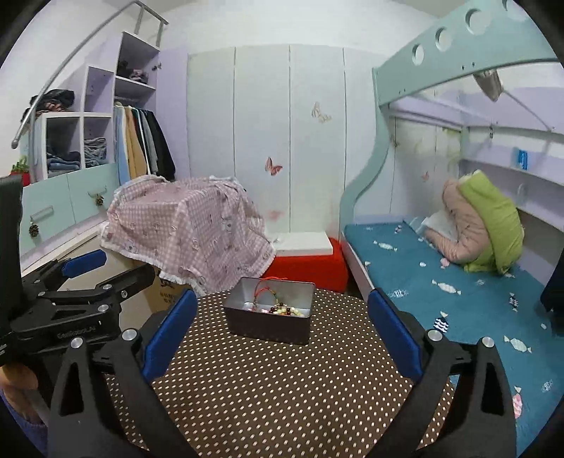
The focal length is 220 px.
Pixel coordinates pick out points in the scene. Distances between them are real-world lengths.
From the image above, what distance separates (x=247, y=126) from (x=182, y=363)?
1454 mm

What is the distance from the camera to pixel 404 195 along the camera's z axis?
1.505 metres

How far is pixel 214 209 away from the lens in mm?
1086

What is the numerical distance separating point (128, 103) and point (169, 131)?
0.423 m

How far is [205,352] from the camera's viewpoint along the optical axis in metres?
0.307

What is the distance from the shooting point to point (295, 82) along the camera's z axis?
1.263 meters

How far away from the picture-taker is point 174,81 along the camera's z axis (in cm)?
118.2

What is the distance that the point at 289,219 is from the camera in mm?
1623

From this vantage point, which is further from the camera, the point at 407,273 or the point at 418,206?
the point at 418,206

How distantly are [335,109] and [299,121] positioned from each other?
0.274 metres

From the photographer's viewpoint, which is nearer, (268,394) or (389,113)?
(268,394)

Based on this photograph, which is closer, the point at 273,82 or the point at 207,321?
the point at 207,321

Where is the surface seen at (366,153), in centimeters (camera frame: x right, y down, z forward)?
(61.4, -54.9, 142.5)

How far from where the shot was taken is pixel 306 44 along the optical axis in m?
1.144

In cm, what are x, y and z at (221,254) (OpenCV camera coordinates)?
(-33.1, 13.7, 116.8)

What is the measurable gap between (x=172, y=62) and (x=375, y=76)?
59.12 inches

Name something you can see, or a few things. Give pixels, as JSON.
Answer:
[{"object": "red cord", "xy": [267, 285]}]

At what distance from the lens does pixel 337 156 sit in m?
1.445
